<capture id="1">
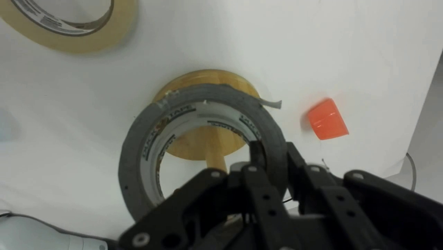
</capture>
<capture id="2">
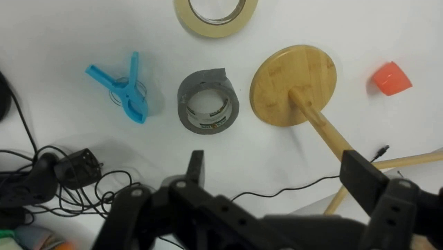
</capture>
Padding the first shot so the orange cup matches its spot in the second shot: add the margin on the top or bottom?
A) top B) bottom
B
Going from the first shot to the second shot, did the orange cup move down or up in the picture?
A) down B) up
B
